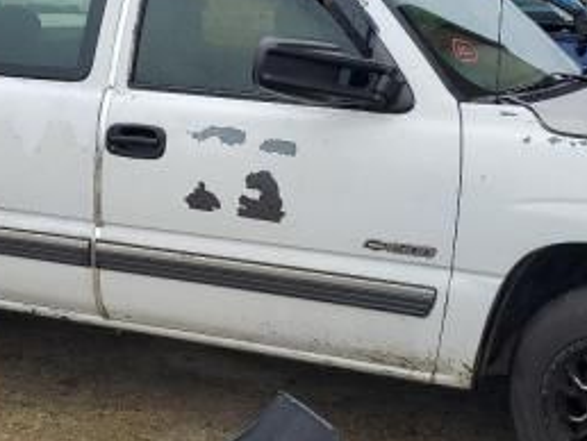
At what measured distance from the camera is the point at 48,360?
462cm

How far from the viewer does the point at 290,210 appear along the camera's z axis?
3.42m

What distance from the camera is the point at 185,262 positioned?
3.58 metres

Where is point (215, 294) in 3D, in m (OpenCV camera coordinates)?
(-0.25, 0.23, 3.59)

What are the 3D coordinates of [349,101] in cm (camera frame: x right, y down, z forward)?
(16, -35, 327)

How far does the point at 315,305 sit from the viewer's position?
346 centimetres

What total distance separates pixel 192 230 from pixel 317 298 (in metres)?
0.46

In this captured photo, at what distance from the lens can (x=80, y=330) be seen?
4.92 metres

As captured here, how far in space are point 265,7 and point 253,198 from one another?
62cm

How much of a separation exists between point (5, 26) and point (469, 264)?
5.89 feet

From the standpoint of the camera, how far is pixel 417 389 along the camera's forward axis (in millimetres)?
4421

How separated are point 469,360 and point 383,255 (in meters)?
0.40

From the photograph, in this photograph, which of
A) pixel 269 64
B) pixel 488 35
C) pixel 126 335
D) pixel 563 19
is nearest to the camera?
pixel 269 64

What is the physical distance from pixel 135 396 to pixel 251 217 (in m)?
1.13

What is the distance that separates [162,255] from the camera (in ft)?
11.8

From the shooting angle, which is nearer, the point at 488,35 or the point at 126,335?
the point at 488,35

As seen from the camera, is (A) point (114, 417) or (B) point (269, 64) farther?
(A) point (114, 417)

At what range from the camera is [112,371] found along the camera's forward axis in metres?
4.50

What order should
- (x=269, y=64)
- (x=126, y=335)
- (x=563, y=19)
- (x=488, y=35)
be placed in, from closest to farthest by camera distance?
(x=269, y=64)
(x=488, y=35)
(x=126, y=335)
(x=563, y=19)

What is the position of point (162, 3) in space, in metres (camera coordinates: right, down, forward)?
(-0.43, -0.71, 3.66)

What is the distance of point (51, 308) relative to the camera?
3897 mm

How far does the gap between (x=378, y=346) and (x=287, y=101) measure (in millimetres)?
797

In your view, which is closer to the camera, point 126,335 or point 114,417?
point 114,417
